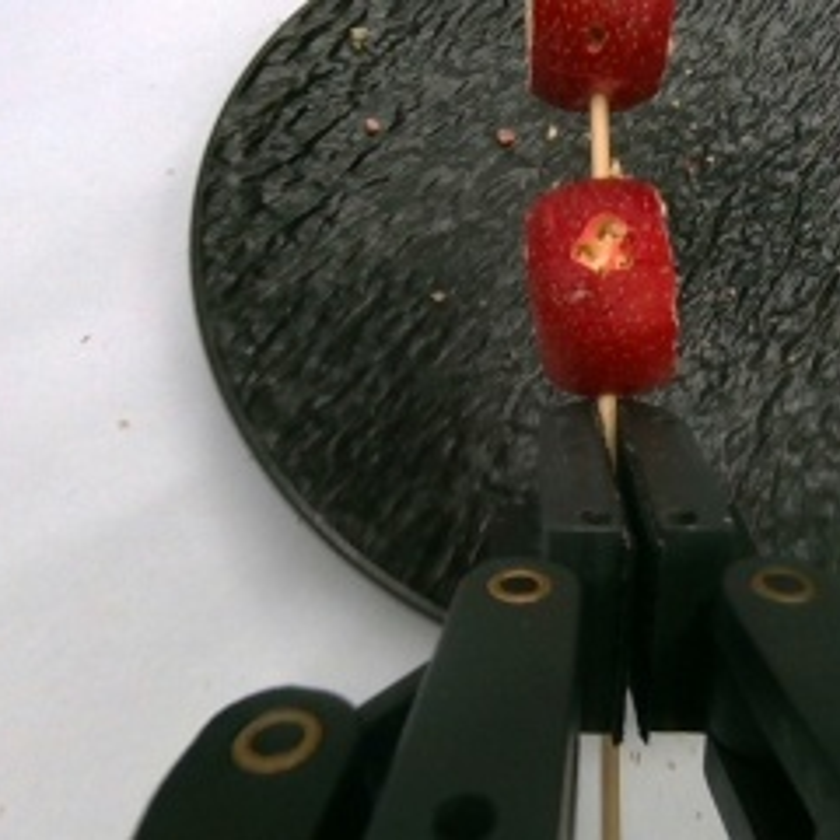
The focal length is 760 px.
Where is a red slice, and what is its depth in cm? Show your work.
Location: (603, 274)
Edges: (593, 184), (612, 393)
Size in pixels = √((612 - 593)² + (393 - 184)²) = 210 px
Physical size ≈ 2.6 cm
Distance from the camera = focal length · physical size / size in pixels = 760 · 2.6 / 210 = 9.4 cm
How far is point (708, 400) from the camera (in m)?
0.176
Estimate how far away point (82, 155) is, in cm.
19.1
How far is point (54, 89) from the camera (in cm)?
19.7
